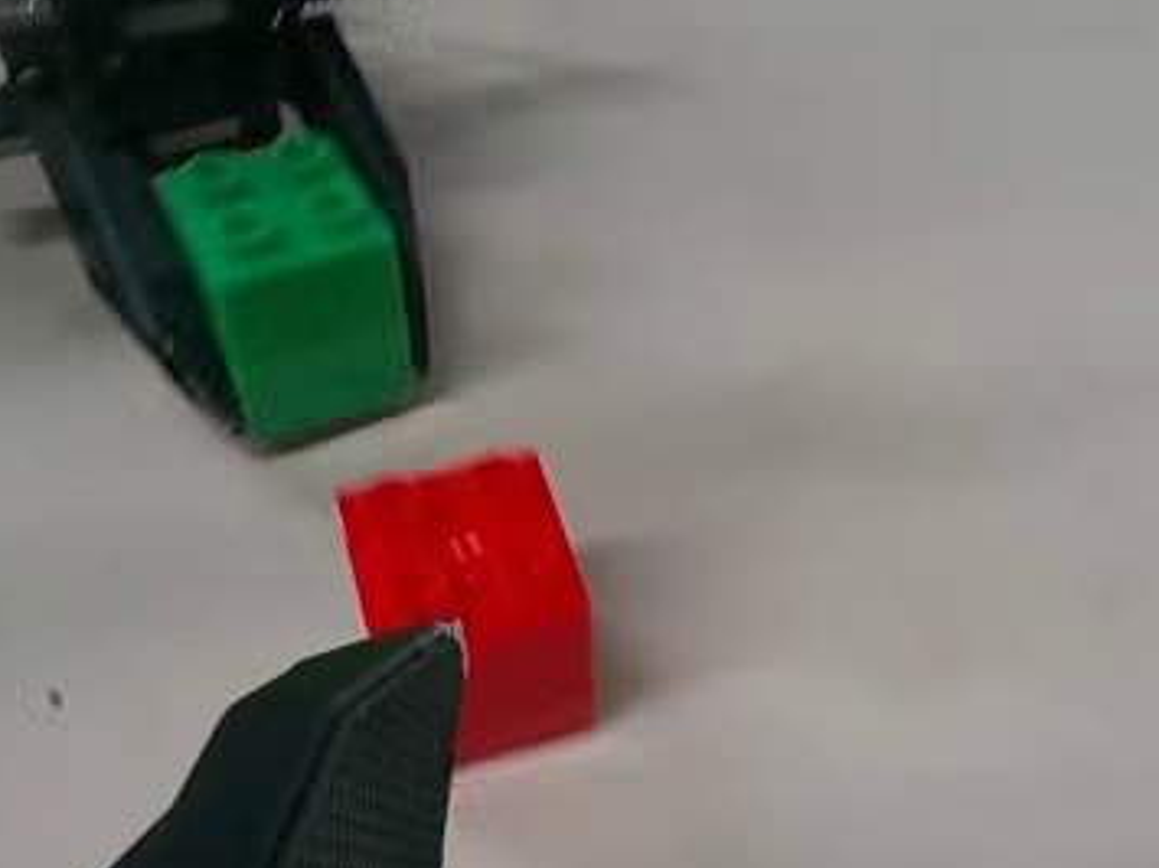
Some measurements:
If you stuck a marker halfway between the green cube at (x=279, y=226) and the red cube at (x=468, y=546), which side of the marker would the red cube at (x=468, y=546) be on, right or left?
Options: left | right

right

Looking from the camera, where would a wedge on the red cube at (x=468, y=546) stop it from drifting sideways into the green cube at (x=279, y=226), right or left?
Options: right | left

left

